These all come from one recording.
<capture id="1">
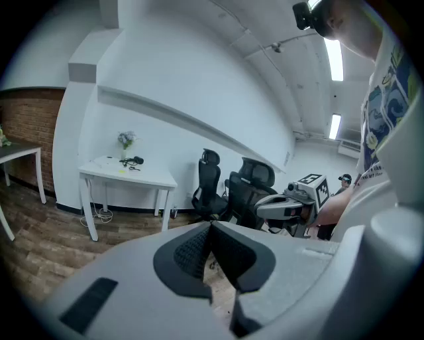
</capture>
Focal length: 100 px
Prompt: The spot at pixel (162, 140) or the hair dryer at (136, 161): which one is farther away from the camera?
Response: the spot at pixel (162, 140)

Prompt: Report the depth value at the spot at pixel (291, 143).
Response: approx. 3.6 m

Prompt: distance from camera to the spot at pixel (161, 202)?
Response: approx. 1.4 m

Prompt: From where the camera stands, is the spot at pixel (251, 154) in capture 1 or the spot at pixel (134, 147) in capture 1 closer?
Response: the spot at pixel (134, 147) in capture 1

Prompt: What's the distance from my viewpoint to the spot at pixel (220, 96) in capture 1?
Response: approx. 1.4 m

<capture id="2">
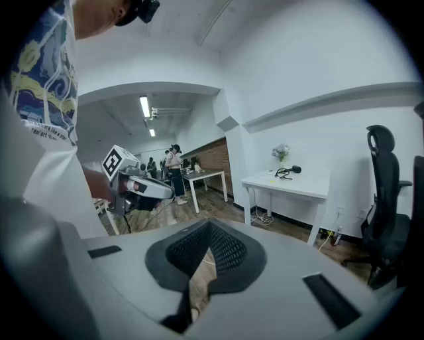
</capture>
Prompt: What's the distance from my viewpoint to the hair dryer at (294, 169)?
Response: approx. 1.0 m

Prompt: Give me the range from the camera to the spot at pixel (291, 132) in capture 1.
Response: approx. 3.4 m

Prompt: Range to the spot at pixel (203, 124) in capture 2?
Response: approx. 2.8 m

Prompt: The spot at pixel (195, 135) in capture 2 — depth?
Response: approx. 3.4 m

